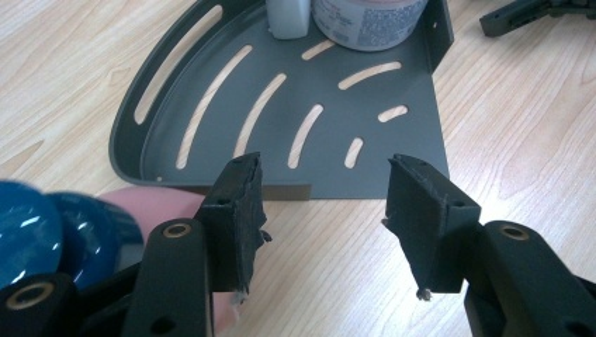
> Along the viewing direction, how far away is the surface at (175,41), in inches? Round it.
About 9 in.
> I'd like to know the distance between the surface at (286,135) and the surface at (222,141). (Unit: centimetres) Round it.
About 5 cm.
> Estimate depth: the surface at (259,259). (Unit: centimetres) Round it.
About 20 cm.
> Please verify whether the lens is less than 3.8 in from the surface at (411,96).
No.
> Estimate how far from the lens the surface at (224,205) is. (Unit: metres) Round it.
About 0.07 m.
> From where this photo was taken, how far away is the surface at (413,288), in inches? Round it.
About 8 in.
